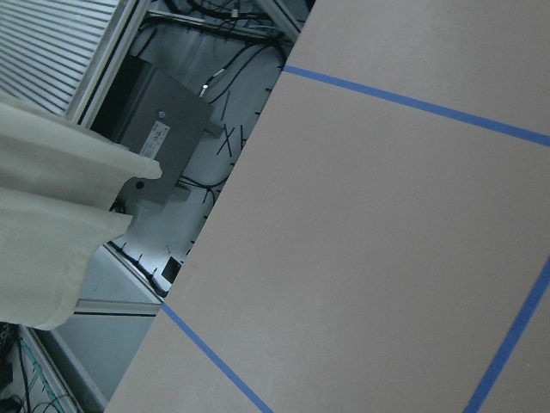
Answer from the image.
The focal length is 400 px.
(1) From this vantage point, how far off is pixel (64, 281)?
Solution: approx. 1.114 m
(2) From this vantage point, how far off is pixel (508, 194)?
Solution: approx. 0.392 m
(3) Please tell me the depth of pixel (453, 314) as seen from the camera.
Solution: approx. 0.392 m
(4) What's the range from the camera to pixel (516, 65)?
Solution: approx. 0.416 m
